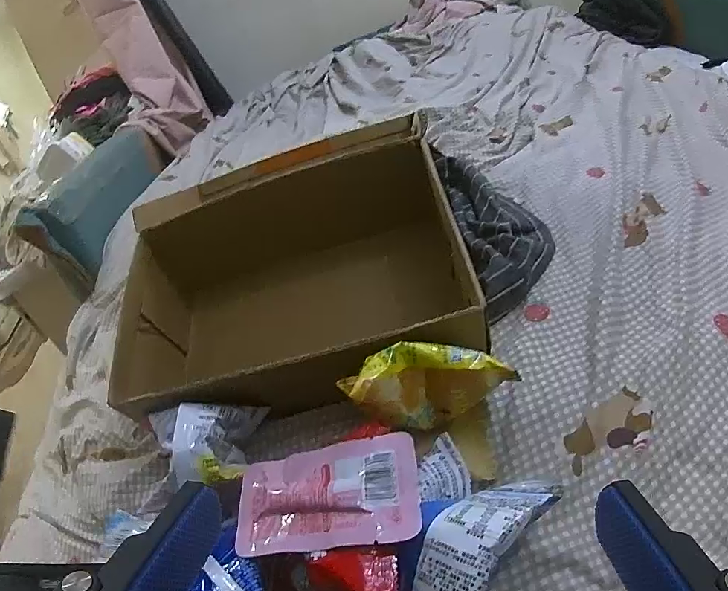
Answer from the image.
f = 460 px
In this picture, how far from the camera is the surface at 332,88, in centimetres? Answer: 118.1 cm
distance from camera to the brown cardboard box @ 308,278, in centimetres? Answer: 44.4 cm
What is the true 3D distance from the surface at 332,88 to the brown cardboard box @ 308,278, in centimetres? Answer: 92.5 cm
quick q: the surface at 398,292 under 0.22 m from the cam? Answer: No
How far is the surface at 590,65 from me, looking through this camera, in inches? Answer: 27.3 in
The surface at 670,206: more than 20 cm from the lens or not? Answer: Yes
